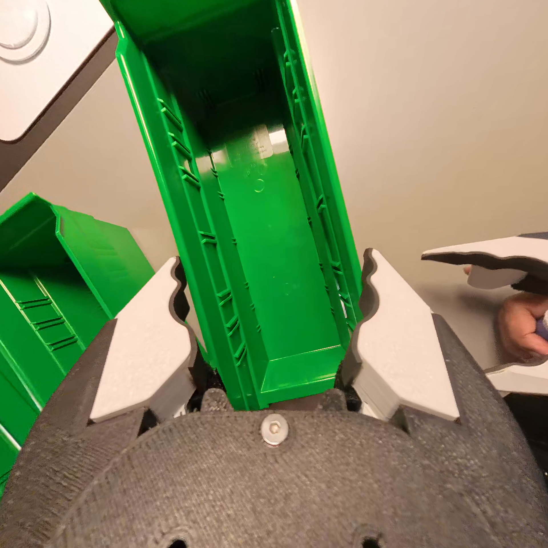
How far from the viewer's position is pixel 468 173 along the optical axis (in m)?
0.235

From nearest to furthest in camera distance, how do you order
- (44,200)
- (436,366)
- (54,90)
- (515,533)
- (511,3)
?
(515,533) → (436,366) → (44,200) → (511,3) → (54,90)

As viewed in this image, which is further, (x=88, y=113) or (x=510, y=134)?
(x=88, y=113)

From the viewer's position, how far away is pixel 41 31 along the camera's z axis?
25.5cm

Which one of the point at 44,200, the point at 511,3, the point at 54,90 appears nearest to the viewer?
the point at 44,200

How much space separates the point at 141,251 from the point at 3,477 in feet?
0.878

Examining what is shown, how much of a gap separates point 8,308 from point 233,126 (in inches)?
10.15

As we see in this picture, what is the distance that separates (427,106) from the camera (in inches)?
9.17

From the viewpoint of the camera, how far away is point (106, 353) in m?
0.072

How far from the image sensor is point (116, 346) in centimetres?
7.3

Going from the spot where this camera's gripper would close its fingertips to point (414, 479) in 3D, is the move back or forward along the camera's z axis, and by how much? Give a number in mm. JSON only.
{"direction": "back", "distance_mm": 109}

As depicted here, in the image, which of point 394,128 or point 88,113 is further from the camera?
point 88,113

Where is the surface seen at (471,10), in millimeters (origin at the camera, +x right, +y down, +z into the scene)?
(190, -254, 221)

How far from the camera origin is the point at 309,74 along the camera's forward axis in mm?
123

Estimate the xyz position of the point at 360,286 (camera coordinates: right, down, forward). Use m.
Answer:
(0.050, 0.007, 0.132)

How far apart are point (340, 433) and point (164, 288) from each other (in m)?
0.083

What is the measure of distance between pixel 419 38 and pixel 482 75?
0.072 metres

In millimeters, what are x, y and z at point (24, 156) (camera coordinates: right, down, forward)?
(-303, -142, 279)

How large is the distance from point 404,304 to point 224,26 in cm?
20.1

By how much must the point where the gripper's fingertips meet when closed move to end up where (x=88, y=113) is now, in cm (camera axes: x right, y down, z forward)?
(-21.6, -17.0, 11.5)

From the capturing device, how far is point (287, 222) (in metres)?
0.211

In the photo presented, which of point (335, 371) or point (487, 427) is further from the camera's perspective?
point (335, 371)

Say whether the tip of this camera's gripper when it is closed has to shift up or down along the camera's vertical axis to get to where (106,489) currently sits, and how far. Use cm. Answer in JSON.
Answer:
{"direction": "down", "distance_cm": 5.6}

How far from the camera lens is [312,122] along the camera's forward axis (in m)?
0.133

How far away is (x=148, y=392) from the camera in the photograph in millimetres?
61

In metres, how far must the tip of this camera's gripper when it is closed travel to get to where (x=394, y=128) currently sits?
0.202

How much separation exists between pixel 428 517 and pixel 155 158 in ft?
0.541
